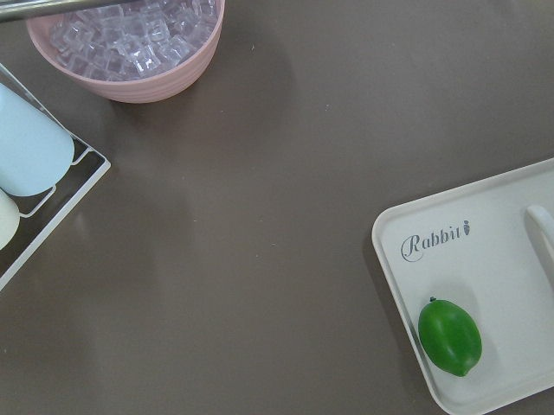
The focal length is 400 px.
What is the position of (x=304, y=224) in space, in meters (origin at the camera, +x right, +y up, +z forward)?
(0.030, -0.016, 0.447)

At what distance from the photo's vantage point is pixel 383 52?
1.687 feet

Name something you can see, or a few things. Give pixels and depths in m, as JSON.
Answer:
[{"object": "pink ice bowl", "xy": [131, 44], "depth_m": 0.436}, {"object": "green lime", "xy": [450, 335], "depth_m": 0.378}]

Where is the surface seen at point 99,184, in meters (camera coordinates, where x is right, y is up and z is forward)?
(-0.199, 0.028, 0.450)

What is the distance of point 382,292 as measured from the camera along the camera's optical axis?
1.407 ft

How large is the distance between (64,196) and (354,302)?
1.096ft

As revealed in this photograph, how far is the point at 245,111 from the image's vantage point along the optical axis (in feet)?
1.58

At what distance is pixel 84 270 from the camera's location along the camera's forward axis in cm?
42.3

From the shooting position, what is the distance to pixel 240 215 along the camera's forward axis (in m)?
0.45

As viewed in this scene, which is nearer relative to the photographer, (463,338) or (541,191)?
(463,338)

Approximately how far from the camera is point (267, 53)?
19.97 inches

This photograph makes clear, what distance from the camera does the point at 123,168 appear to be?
45.7 cm

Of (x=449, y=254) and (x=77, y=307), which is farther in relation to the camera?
(x=449, y=254)

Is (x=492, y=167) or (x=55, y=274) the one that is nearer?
(x=55, y=274)

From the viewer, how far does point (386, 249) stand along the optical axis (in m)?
0.44

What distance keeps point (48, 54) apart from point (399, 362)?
1.554 feet

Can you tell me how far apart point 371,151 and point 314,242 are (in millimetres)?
130

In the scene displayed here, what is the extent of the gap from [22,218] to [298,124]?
32.2 cm
